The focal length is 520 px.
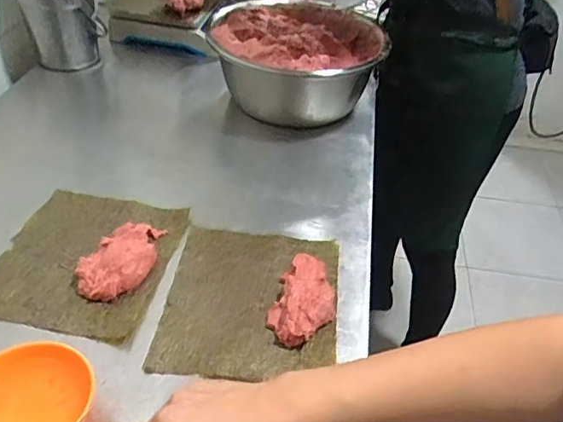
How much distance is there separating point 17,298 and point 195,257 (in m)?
0.193

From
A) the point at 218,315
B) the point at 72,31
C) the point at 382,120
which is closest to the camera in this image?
the point at 218,315

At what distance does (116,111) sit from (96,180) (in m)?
0.224

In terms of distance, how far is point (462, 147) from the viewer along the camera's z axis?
41.33 inches

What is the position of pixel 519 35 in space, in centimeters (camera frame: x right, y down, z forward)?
(40.7, -30.1, 88.8)

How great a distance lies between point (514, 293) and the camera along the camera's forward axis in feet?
5.583

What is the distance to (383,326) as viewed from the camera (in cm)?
156.7

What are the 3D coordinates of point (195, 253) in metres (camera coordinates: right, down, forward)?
(-0.103, 0.051, 0.628)

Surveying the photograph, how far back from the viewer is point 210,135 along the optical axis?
84.2 cm

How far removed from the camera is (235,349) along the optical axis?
0.527 m

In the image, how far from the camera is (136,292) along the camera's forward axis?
574 mm

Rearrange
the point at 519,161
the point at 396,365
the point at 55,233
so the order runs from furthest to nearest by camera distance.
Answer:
the point at 519,161
the point at 55,233
the point at 396,365

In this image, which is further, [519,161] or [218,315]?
[519,161]

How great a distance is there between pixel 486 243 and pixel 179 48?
127.4cm

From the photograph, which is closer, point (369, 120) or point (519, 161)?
point (369, 120)

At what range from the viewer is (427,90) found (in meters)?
0.969

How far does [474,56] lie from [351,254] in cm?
48.7

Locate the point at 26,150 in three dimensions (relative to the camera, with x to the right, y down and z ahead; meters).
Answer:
(-0.380, -0.090, 0.792)

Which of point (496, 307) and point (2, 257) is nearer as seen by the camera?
point (2, 257)

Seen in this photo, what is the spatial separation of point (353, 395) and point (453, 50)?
0.734 m

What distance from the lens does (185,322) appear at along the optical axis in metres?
0.555

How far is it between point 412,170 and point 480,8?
402mm

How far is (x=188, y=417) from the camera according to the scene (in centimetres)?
34.4
